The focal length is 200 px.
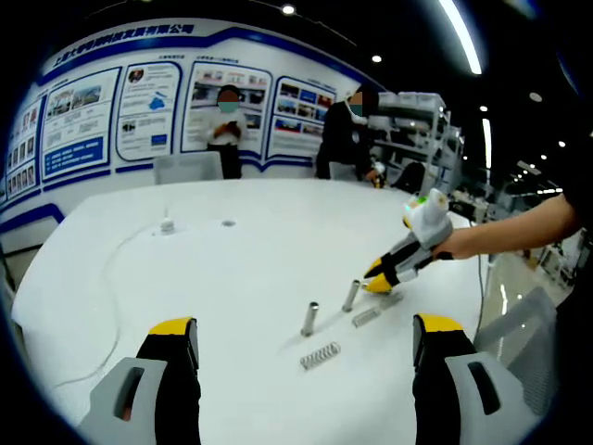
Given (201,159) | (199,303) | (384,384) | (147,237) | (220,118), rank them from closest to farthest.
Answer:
1. (384,384)
2. (199,303)
3. (147,237)
4. (201,159)
5. (220,118)

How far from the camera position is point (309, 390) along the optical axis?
0.537 feet

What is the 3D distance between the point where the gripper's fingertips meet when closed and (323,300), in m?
0.206

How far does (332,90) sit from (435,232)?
9.407ft

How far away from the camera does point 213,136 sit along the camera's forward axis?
1602 mm

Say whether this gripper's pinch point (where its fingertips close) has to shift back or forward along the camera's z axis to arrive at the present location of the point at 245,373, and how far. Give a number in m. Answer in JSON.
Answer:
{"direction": "forward", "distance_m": 0.057}

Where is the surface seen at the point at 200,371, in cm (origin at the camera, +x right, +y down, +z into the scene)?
(-11.7, 16.6, 15.8)

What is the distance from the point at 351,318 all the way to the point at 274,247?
0.236 meters

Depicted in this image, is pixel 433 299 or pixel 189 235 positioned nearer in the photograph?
pixel 433 299

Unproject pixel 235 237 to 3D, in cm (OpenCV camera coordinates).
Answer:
(-16.1, 2.5, 45.6)

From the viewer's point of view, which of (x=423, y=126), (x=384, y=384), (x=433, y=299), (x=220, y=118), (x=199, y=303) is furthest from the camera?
(x=423, y=126)

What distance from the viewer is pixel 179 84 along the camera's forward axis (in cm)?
129.0

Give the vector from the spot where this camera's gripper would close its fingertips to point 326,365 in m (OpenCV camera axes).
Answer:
(0.027, 0.112, 0.082)

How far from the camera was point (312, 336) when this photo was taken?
0.241m

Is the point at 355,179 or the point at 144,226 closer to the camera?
the point at 144,226

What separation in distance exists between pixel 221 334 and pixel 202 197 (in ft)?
2.045

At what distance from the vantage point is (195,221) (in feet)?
1.643

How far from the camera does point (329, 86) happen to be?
2255 millimetres

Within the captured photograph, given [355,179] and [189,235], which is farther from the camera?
[355,179]

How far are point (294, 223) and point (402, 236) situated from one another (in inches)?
14.76

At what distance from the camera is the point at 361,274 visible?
0.390 meters

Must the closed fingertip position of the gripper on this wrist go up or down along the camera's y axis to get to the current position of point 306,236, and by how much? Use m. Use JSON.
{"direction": "up", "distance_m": 0.034}

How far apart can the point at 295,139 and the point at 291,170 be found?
1.367 feet

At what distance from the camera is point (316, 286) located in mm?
341

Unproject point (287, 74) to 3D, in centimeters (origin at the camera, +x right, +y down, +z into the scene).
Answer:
(-17.9, -188.2, 187.9)

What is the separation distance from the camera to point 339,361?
0.671 feet

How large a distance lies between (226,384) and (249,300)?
0.143m
